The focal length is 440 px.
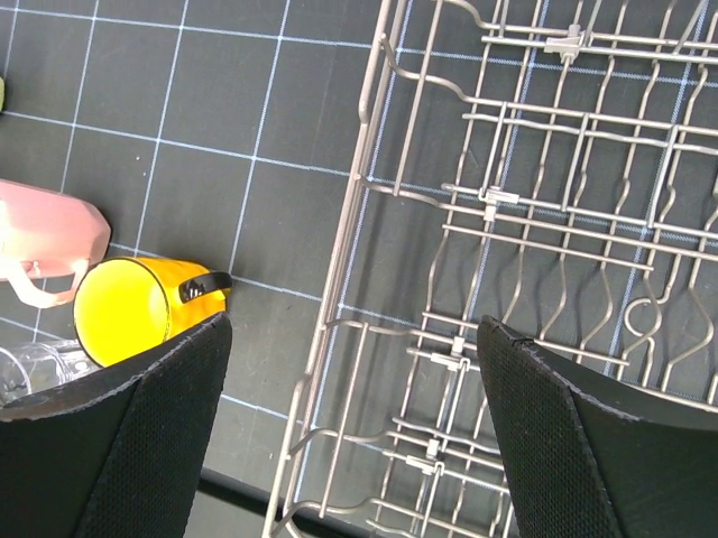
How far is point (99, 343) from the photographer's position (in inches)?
13.06

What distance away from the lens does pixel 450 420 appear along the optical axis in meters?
0.34

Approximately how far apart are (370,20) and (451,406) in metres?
0.32

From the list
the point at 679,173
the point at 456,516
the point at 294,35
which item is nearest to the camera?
the point at 679,173

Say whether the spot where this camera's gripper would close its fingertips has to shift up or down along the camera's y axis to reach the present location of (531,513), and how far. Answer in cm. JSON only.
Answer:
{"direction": "down", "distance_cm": 3.9}

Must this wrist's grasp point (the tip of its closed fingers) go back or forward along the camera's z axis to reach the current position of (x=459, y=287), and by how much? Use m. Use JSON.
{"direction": "forward", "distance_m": 0.193}

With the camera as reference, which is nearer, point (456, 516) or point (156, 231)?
point (456, 516)

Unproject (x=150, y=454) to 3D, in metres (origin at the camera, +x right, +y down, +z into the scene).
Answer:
(-0.044, 0.039, 0.092)

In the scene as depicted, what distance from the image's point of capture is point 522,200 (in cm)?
32.2

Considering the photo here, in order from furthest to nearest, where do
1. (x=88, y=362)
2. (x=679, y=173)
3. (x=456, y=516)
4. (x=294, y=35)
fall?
(x=88, y=362) > (x=294, y=35) > (x=456, y=516) > (x=679, y=173)

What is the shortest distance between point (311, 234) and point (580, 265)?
0.21m

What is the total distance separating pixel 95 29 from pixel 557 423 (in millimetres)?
532

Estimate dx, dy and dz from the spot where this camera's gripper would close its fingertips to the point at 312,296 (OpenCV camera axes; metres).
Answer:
(-0.038, 0.006, 0.225)

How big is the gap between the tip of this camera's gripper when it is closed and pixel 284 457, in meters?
0.17

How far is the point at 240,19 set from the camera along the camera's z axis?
391 mm

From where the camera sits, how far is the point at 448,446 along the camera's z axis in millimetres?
341

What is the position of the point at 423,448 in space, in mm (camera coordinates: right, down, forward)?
(50, 144, 350)

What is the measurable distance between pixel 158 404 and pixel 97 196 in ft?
1.36

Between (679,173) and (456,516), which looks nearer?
(679,173)

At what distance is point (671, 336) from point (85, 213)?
48.5cm

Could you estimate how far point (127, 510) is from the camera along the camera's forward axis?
0.08 m

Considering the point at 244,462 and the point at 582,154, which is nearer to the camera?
the point at 582,154

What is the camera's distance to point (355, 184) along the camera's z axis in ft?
0.92

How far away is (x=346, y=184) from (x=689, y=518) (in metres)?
0.33

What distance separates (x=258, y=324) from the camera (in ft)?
1.27

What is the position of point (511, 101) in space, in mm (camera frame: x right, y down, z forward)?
(114, -127, 331)

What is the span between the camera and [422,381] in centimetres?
35.0
